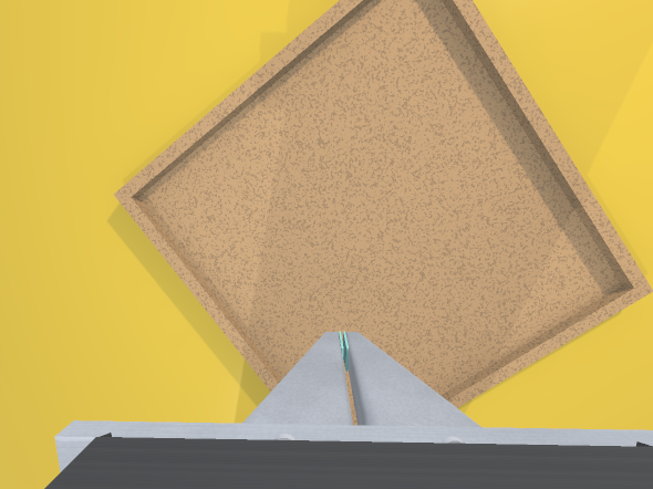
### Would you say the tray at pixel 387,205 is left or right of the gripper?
right

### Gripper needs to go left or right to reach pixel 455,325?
right

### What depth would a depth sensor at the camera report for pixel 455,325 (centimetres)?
19.0cm

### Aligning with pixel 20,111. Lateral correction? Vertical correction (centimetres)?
left by 19.2cm / up by 11.8cm

